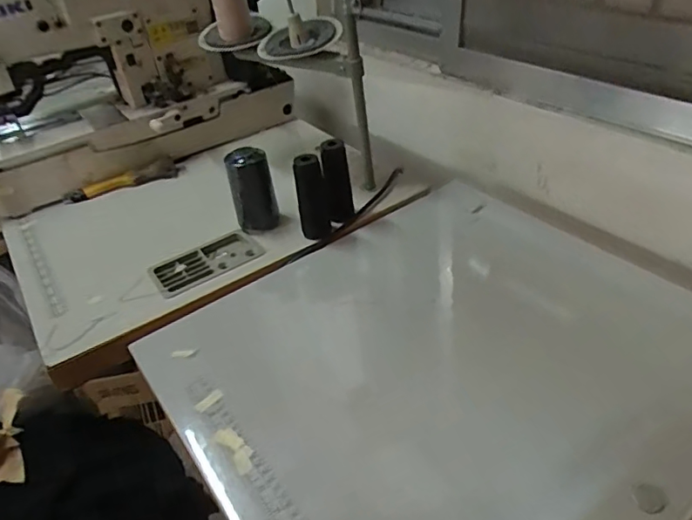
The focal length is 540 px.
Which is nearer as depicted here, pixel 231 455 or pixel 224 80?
pixel 231 455

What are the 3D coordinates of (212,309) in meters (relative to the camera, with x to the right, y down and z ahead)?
(-0.170, 0.063, 0.683)

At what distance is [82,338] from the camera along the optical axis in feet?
2.060

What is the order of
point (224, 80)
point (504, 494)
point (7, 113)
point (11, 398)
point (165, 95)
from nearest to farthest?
point (504, 494) < point (11, 398) < point (7, 113) < point (165, 95) < point (224, 80)

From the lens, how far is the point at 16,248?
0.815 metres

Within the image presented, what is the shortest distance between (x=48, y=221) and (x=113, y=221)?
0.102 meters

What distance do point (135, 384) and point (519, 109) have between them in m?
0.859

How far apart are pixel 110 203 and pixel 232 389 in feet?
1.272

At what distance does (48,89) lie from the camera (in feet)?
4.584

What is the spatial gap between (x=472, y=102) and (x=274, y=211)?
40.9 centimetres

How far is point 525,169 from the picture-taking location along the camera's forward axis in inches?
35.27

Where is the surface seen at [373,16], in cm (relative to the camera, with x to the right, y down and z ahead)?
(6.3, -56.2, 123.8)

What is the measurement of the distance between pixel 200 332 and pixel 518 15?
0.795m

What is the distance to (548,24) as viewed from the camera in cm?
95.2

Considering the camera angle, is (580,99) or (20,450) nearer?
(20,450)

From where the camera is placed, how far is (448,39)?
957mm

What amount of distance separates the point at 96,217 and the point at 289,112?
44.8cm

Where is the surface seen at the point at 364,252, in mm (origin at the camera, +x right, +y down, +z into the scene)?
(28, -11, 808)

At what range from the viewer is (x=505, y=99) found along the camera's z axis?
919mm

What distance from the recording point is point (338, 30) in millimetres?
803

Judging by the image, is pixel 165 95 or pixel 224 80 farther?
pixel 224 80

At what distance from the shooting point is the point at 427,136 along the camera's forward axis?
0.955m

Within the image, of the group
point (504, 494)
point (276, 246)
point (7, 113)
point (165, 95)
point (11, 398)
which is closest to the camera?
point (504, 494)
